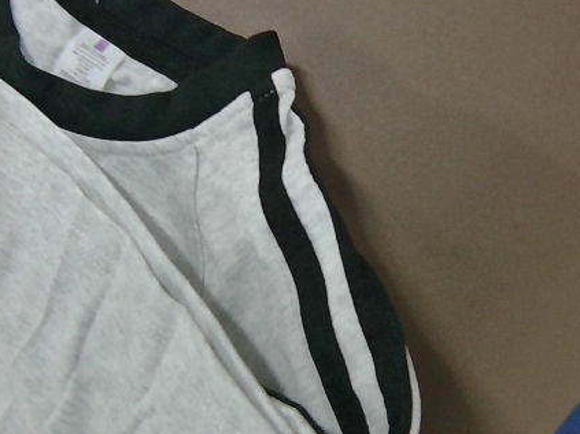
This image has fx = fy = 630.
Q: Tell me how far into the scene pixel x=214, y=204 sits, measured from the camera. In cm, please. Leave out the unit.
A: 24.9
Q: Depth estimate for pixel x=11, y=206, please. In cm, please. Leave out the unit.
A: 27.5
Q: Can you tell how far pixel x=100, y=277 is from the camera, in cm? Leave out the unit.
A: 25.5
Q: How far are pixel x=424, y=0 and pixel x=11, y=206 from each other, in cm? Leave out the unit.
A: 19.3
Q: Could you estimate how far pixel x=551, y=80 is from the camera, in cm? Leave out the unit.
A: 23.4
Q: I'm wondering how far pixel x=366, y=51 is from pixel x=551, y=80. In cm, please. Leave out the unit.
A: 7.1
Q: If I'm looking through this camera, how far away is pixel x=568, y=13, in cm? Leave out the unit.
A: 23.4
